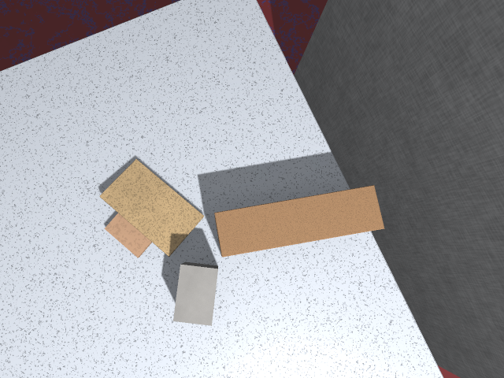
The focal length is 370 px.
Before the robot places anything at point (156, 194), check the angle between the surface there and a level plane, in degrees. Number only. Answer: 9
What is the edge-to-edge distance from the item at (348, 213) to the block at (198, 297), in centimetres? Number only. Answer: 1.6
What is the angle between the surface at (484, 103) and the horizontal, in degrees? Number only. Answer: 90
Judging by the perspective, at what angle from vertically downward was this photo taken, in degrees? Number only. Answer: 10
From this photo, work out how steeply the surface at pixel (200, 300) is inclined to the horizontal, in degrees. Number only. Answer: 0
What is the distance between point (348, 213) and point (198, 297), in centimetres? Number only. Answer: 22.5
